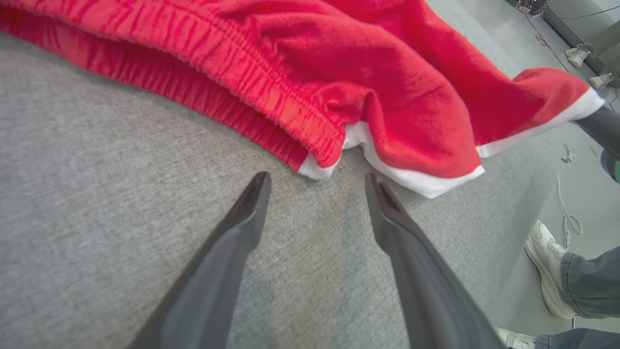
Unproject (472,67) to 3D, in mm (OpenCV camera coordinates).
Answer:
(92, -56, 131)

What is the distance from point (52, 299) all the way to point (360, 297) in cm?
11.9

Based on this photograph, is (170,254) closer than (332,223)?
Yes

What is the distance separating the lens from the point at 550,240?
653 millimetres

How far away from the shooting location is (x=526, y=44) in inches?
68.52

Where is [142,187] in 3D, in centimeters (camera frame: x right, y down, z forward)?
(-6.2, 0.8, 8.7)

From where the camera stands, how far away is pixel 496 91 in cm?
13.0

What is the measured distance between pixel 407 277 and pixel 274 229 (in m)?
0.06

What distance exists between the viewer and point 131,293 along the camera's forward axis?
7.4 cm

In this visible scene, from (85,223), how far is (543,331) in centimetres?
98.1

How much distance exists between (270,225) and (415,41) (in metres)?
0.14

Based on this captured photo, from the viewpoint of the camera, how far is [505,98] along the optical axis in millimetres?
130

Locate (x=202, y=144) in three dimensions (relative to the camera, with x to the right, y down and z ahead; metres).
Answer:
(-0.047, -0.010, 0.104)

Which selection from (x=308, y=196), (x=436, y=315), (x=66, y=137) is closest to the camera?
(x=436, y=315)

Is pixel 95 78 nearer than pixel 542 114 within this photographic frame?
Yes

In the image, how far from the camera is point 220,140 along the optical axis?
0.11 metres

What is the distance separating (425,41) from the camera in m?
0.14

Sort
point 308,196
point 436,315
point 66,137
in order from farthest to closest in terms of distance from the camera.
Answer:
1. point 308,196
2. point 66,137
3. point 436,315

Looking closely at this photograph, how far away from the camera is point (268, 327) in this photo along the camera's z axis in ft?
0.30

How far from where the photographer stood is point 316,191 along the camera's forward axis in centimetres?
12.5

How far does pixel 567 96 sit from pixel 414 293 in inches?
5.85

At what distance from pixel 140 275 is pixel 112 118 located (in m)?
0.06
